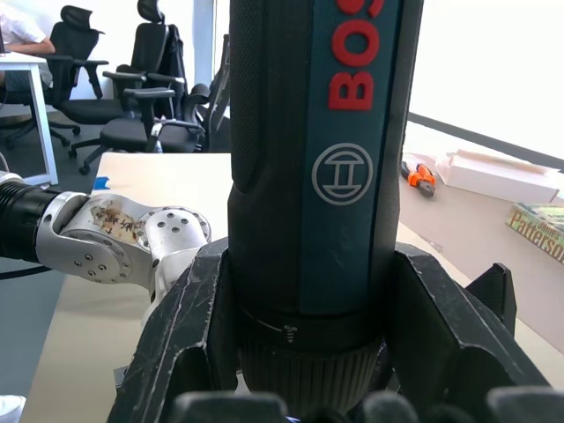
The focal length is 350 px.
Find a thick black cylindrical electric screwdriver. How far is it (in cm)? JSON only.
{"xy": [322, 68], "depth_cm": 5.9}
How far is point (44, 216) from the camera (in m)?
0.241
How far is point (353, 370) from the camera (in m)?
0.080
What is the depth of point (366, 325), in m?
0.078
